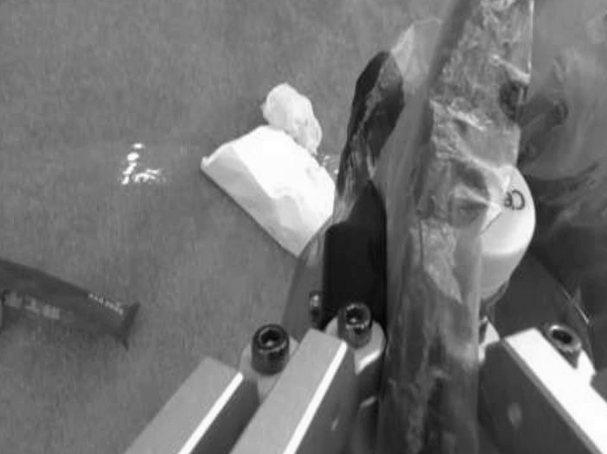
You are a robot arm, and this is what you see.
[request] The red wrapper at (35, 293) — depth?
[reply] Approximately 15.6 inches.
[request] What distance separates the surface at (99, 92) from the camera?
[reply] It's 20.5 inches away.
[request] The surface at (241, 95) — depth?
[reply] Approximately 24.0 inches.
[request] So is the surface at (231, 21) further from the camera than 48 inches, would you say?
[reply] No.
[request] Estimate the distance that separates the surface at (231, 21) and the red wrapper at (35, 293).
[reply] Looks like 15.8 inches.
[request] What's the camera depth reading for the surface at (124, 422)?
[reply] The camera is 16.3 inches from the surface at (124, 422).
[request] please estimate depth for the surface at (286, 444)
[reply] 2.8 inches.
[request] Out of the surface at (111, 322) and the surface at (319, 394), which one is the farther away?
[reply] The surface at (111, 322), by depth.
